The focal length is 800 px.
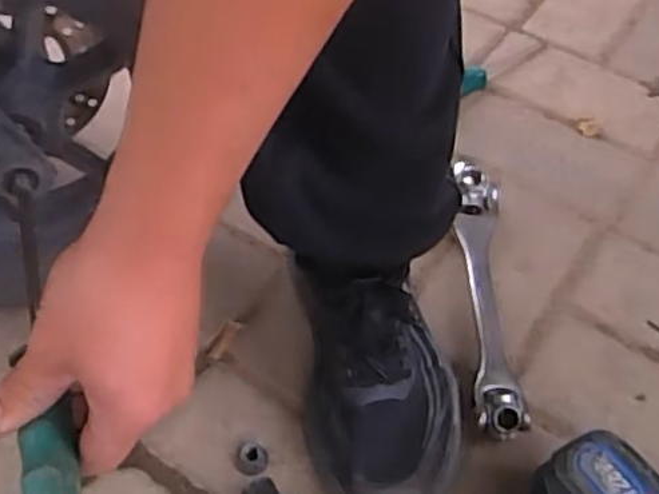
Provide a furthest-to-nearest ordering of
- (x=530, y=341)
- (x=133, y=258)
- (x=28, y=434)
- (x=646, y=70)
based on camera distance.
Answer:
(x=646, y=70)
(x=530, y=341)
(x=28, y=434)
(x=133, y=258)

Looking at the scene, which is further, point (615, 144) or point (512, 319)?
point (615, 144)

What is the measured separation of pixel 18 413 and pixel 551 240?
1.592 feet

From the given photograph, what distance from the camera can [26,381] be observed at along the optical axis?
1.110 feet

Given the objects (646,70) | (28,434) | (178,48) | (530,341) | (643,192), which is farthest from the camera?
(646,70)

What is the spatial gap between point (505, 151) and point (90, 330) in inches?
20.94

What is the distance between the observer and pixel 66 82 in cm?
53.3

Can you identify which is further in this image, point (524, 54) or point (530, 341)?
point (524, 54)

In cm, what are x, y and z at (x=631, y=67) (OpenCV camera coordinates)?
(30.7, -18.3, 82.4)

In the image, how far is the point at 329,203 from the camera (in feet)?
1.66

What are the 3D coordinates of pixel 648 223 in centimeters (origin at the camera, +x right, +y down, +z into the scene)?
(27.3, -2.0, 69.4)

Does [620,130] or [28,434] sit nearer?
[28,434]

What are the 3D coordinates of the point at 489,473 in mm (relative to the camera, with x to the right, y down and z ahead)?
(112, 158, 563)

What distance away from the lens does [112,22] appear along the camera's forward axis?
506 millimetres

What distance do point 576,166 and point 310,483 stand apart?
15.19 inches

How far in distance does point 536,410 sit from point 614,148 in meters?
0.29

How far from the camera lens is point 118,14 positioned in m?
0.51

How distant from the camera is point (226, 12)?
0.25m

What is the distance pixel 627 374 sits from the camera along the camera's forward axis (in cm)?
61.7

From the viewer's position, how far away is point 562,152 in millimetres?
756

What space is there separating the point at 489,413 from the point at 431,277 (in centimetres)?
14.7

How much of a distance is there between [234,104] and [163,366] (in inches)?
4.74

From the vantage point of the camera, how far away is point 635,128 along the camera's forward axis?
2.551 feet
